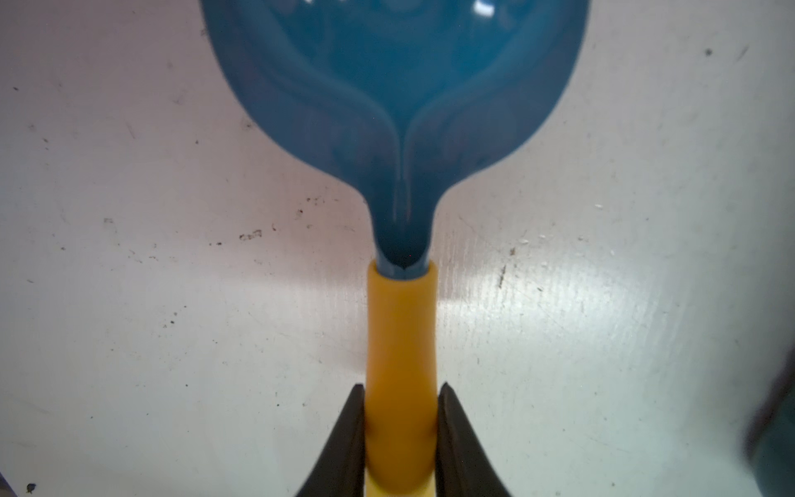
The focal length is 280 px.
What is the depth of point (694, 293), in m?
0.109
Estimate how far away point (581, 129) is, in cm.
9.5
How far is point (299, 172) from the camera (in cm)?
11.3
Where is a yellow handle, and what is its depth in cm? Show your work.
Position in the image: (393, 466)
Edges: (366, 378), (436, 378)
Apparent size = 436 - 366 = 70 px
Real size ≈ 2.1 cm
Depth = focal length · real size / apparent size = 280 · 2.1 / 70 = 8.4 cm
